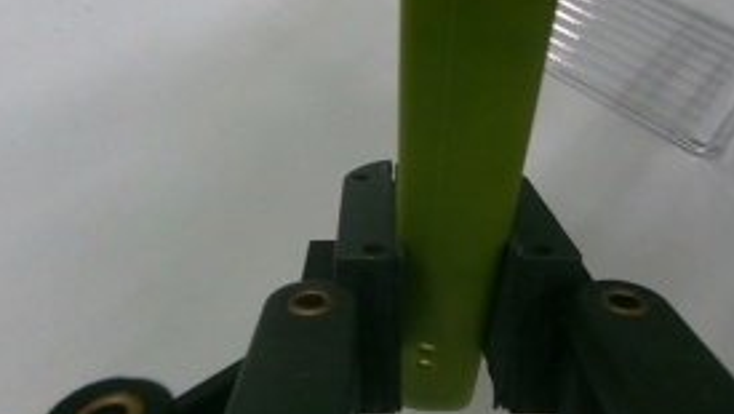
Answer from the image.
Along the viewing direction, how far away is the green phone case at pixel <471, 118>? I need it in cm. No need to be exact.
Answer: 7 centimetres
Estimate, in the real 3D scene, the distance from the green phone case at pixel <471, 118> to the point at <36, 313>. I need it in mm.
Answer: 152 millimetres
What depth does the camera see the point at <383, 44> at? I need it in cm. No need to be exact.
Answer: 25 centimetres
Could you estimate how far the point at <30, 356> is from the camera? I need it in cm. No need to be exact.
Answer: 16 centimetres
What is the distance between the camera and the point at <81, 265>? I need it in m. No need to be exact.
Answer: 0.18 metres
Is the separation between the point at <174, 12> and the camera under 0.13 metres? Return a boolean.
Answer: false
